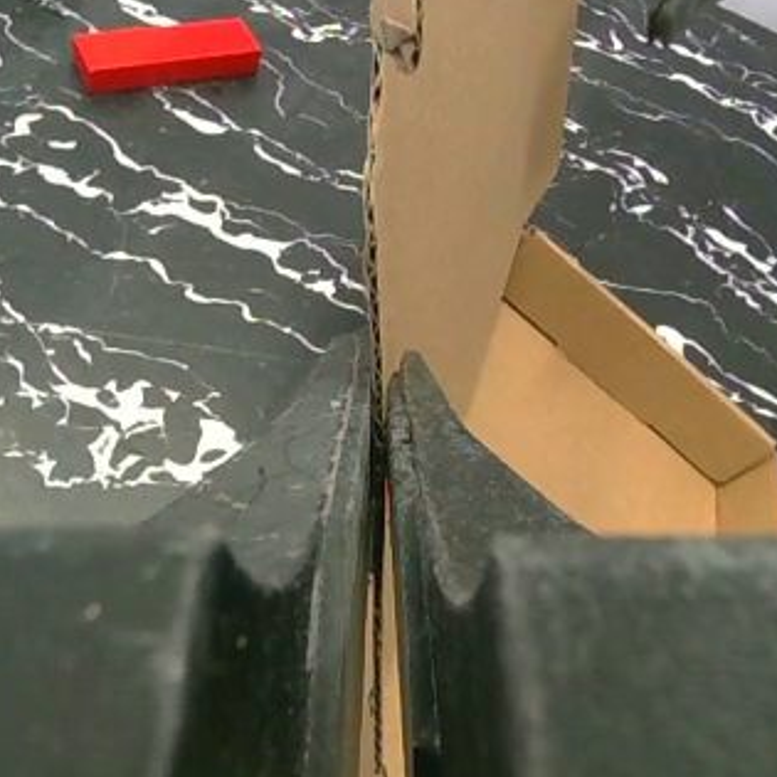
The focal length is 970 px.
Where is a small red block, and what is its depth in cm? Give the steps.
Location: (139, 57)
Edges: (78, 64), (257, 43)
Apparent size = sqrt((257 - 78)^2 + (64 - 43)^2) = 180 px
True size: about 8.8 cm
Depth = focal length * true size / apparent size = 970 * 8.8 / 180 = 47.4 cm
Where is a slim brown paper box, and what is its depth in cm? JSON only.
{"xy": [571, 390], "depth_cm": 36.2}
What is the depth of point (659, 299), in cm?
45.1
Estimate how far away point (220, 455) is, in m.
0.34
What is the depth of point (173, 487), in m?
0.33
